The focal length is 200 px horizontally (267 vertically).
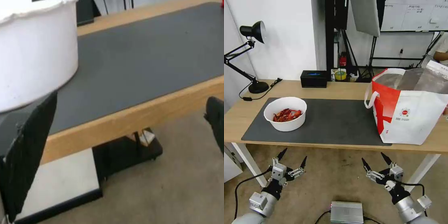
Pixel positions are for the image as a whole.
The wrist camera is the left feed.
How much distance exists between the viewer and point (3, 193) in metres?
0.09

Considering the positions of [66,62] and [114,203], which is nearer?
[66,62]

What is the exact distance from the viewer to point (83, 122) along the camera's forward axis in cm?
23.5

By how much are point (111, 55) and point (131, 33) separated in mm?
136

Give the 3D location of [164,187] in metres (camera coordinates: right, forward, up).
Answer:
(0.307, 1.139, -0.328)

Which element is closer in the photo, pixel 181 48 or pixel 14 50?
pixel 14 50

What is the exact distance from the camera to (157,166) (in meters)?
1.26

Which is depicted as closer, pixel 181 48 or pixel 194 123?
pixel 181 48

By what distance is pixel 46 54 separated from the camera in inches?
10.66

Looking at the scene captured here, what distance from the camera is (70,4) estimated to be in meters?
0.28

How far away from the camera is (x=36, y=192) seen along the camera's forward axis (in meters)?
1.07

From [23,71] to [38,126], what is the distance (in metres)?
0.17

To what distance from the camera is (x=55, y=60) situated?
286mm

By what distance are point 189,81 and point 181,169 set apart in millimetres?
1040

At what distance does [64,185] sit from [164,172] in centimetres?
60.5

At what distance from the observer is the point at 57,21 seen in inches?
10.57

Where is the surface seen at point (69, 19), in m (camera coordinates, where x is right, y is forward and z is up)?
(-0.064, 0.291, 0.105)

